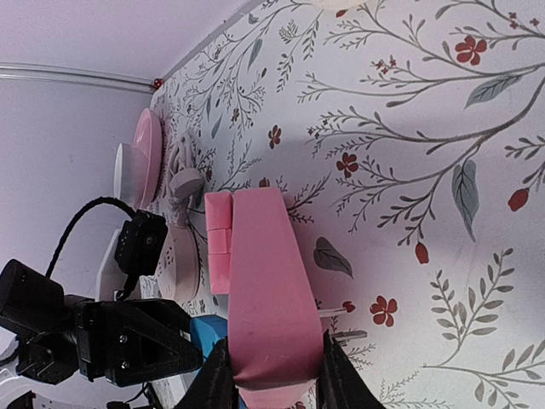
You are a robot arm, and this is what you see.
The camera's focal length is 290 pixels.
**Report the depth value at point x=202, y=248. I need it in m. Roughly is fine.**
0.31

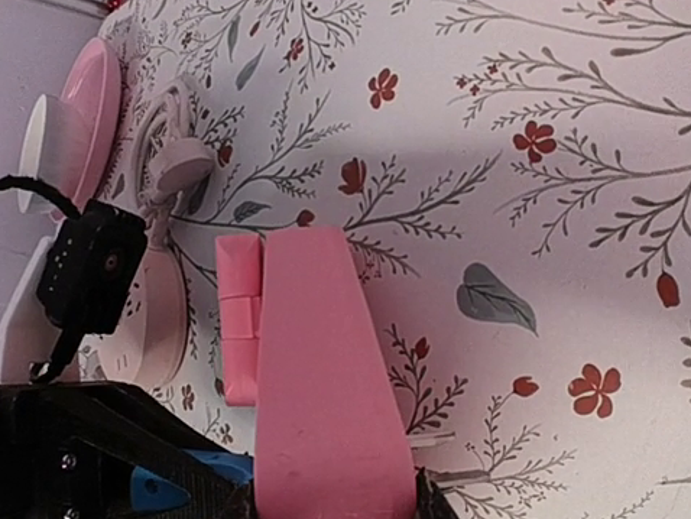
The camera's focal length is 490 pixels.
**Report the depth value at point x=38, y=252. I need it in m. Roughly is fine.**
0.18

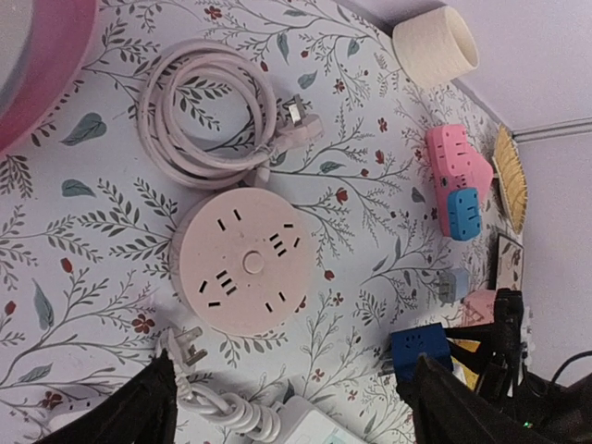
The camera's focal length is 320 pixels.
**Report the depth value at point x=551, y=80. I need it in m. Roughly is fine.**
0.43

